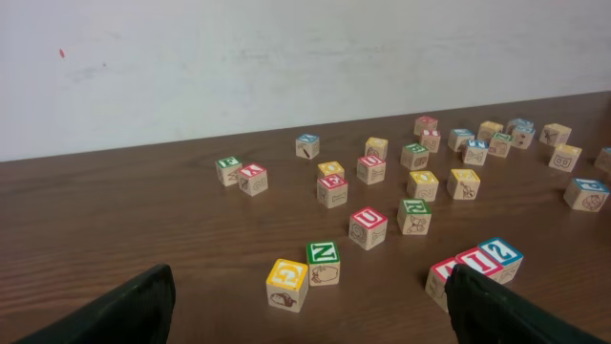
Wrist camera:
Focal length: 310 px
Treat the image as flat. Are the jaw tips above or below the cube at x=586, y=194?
In the image, the jaw tips are below the cube at x=586, y=194.
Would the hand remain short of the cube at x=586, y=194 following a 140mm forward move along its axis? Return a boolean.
True
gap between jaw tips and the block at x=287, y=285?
About 7.0in.
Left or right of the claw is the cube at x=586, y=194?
Right for the cube at x=586, y=194.
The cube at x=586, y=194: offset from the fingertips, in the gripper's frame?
In the end effector's own frame, reaching the cube at x=586, y=194 takes a move of 13.5in to the right, 4.6in down and 10.1in forward.
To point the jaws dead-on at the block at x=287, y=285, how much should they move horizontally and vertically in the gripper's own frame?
The gripper should go 0.6in to the left and 5.0in down.
